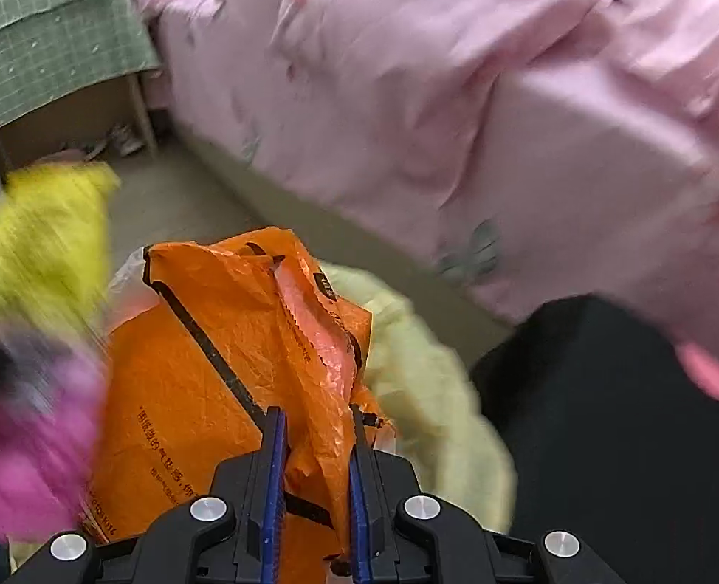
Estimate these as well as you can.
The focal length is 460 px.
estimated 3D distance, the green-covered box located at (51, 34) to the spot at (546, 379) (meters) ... 1.53
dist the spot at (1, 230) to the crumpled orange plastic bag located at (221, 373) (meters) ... 0.09
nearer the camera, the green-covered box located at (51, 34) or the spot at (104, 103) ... green-covered box located at (51, 34)
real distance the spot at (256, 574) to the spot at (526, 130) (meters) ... 0.38
